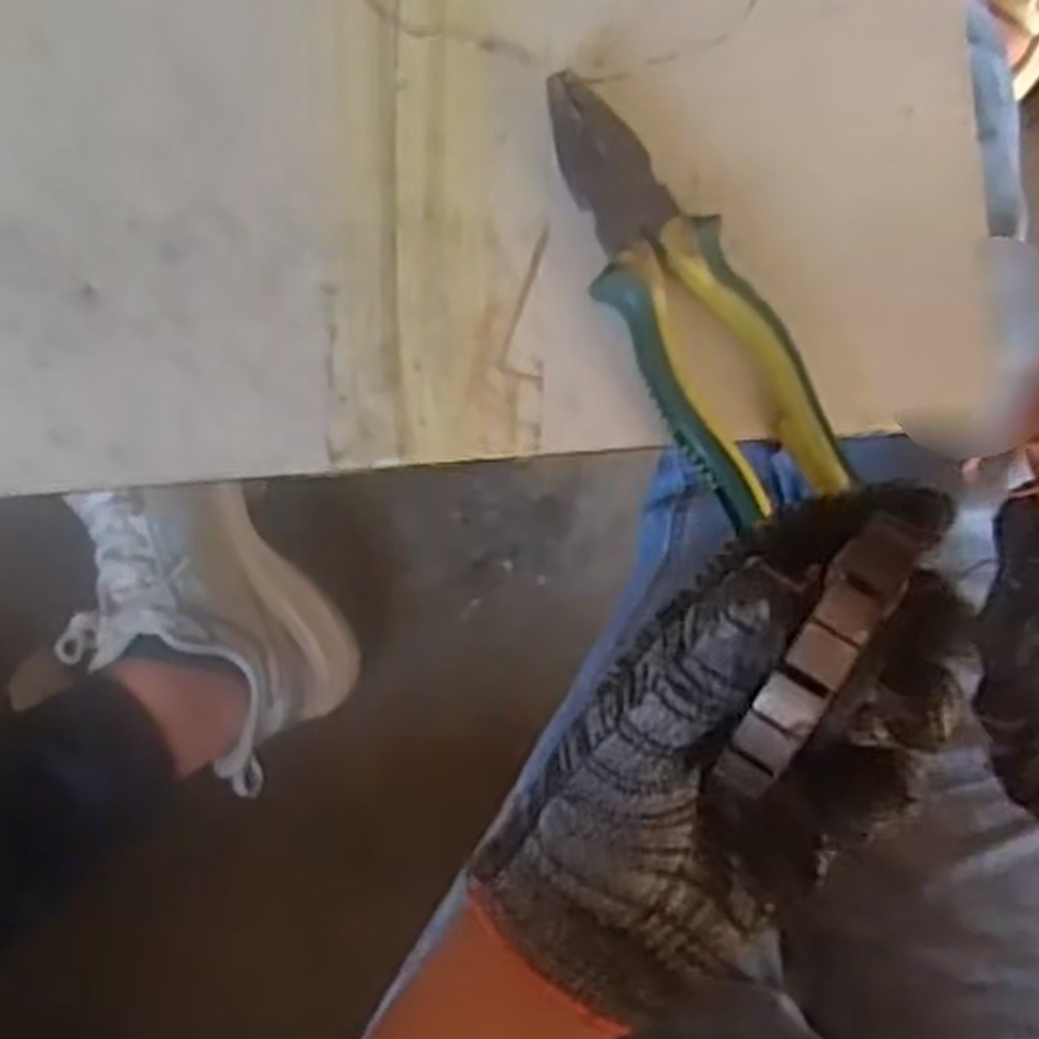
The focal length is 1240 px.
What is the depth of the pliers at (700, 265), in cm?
45.5
